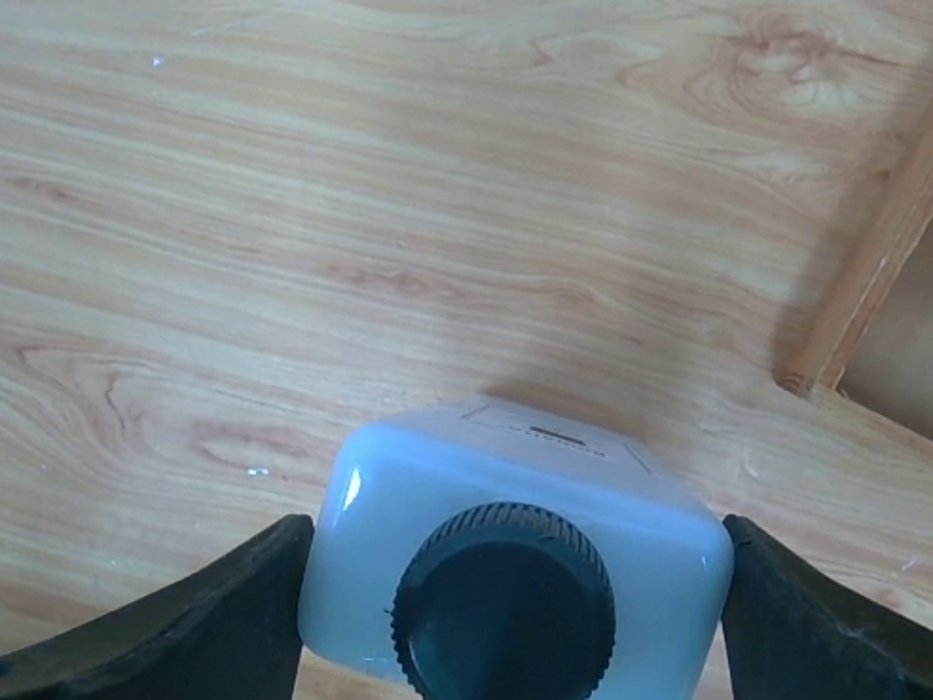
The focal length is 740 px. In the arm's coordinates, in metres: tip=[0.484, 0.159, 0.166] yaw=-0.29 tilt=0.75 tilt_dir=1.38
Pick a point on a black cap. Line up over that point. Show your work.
Black cap: pixel (503, 615)
Spot straight below the gripper: (518, 536)
Error right in the image ≈ 0.003 m
Error up in the image ≈ -0.002 m
Image right, in the arm's axes = (cos(yaw), sin(yaw)) = (cos(-0.29), sin(-0.29)) = (0.958, -0.286)
Image up, in the arm's axes = (-sin(yaw), cos(yaw)) = (0.286, 0.958)
Move = error right · image right + error up · image up = 0.003 · (0.958, -0.286) + (-0.002) · (0.286, 0.958) = (0.002, -0.003) m
Goal = tip + move = (0.484, 0.159) + (0.002, -0.003) = (0.486, 0.156) m
Length of the move = √(0.002² + (-0.003)²) = 0.004 m
Lined up before the move (within 0.02 m)? 0.004 < 0.02, so yes
